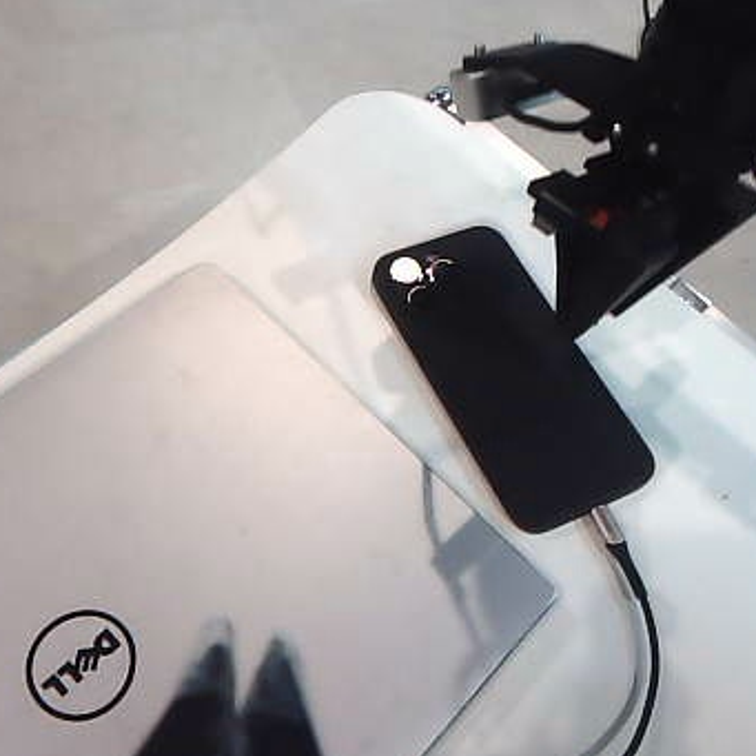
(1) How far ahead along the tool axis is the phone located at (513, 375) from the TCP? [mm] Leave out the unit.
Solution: 351
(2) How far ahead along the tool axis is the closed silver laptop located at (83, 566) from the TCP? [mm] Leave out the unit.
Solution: 231
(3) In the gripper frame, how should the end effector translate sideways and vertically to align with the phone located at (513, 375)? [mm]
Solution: 91 to the right, 206 down
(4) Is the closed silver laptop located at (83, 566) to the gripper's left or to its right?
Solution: left
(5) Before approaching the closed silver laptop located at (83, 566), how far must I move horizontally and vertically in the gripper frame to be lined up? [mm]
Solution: 96 to the left, 216 down
